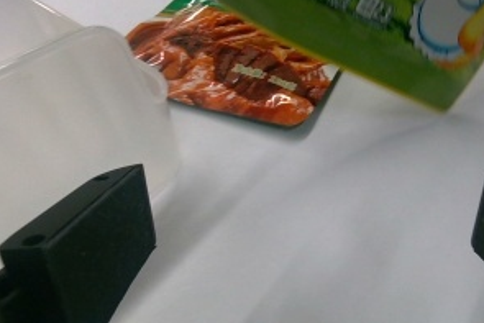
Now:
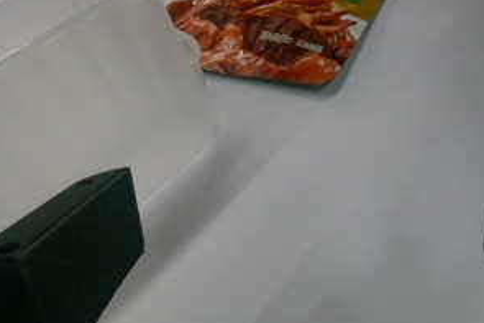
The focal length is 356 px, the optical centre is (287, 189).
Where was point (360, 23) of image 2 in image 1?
[333, 64]
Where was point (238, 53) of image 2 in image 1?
[209, 84]
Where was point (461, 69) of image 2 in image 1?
[432, 118]
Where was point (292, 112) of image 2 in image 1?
[263, 152]
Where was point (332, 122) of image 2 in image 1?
[303, 165]
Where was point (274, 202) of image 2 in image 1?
[240, 252]
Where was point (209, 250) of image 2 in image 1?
[166, 304]
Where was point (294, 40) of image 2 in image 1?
[267, 75]
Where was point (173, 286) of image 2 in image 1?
out of view
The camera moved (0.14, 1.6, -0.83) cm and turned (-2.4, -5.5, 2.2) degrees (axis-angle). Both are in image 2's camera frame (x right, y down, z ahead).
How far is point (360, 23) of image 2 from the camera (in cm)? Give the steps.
In image 1: (333, 64)
Lens distortion: small
Without the rotation = (333, 64) rotated by (2.4, 5.5, -2.2) degrees = (364, 42)
Shift in y = 42 - 23 = 19 px
Pixels from centre = 42 - 189 = -147 px
Depth = (focal length · move down - pixels from centre · move ahead) / shift = (356 · 1.6 - (-147) · (-0.83)) / 19 = (569.6 - 122.01) / 19 = 447.59 / 19 = 23.6 cm
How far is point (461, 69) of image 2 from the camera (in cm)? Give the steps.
In image 1: (432, 118)
Lens distortion: small
Without the rotation = (432, 118) rotated by (2.4, 5.5, -2.2) degrees = (472, 92)
Shift in y = 92 - 69 = 23 px
Pixels from centre = 92 - 189 = -97 px
Depth = (focal length · move down - pixels from centre · move ahead) / shift = (356 · 1.6 - (-97) · (-0.83)) / 23 = (569.6 - 80.51) / 23 = 489.09 / 23 = 21.3 cm
